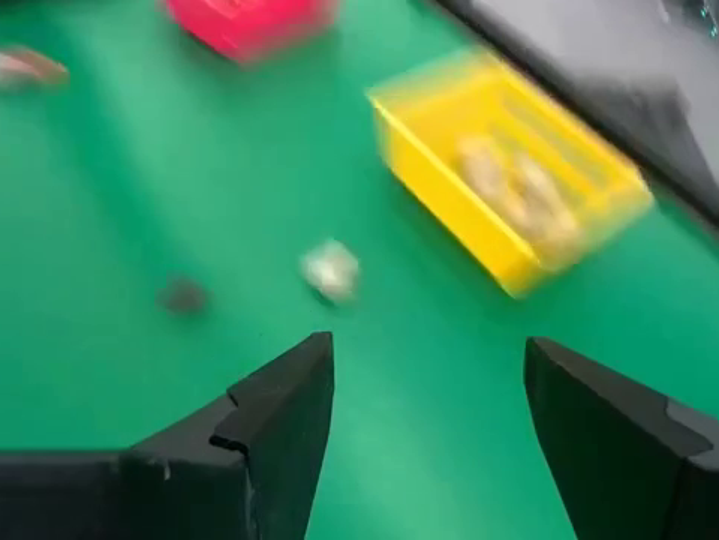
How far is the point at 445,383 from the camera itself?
276 millimetres

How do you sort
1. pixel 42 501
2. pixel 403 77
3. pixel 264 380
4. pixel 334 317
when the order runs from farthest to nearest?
pixel 403 77
pixel 334 317
pixel 264 380
pixel 42 501

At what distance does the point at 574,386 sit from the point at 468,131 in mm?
338

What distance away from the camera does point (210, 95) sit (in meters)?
0.410

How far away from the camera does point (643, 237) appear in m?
0.350

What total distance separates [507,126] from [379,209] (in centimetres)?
13.2

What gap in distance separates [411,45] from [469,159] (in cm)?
17.4

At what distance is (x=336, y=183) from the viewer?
0.364 m

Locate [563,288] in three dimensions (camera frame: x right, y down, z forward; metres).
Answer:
(0.137, 0.013, 0.319)

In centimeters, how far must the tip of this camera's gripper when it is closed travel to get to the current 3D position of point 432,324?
19.2

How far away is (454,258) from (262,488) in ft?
0.909

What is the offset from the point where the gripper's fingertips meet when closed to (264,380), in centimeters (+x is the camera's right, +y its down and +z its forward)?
(-3.3, -0.1, -2.6)

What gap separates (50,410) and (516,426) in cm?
24.5

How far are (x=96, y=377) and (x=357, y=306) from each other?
149 millimetres

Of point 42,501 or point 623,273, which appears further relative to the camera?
point 623,273

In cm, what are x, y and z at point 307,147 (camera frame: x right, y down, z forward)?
(-4.0, -9.5, 38.4)

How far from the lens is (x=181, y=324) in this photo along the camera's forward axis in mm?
290

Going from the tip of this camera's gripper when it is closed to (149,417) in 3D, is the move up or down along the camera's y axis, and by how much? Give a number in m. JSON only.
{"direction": "down", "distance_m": 0.057}

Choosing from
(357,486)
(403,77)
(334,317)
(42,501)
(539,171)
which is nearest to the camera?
(42,501)

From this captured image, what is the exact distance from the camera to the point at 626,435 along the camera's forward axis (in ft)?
0.214

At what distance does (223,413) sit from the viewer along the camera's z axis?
7.1cm

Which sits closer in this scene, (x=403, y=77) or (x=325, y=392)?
(x=325, y=392)

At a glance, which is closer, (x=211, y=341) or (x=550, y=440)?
(x=550, y=440)

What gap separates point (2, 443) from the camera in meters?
0.249

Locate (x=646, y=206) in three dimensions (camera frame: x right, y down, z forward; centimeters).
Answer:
(22.7, -5.0, 37.1)

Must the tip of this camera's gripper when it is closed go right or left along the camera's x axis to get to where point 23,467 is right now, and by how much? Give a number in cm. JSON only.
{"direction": "left", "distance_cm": 4.2}

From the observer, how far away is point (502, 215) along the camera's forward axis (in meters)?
0.325
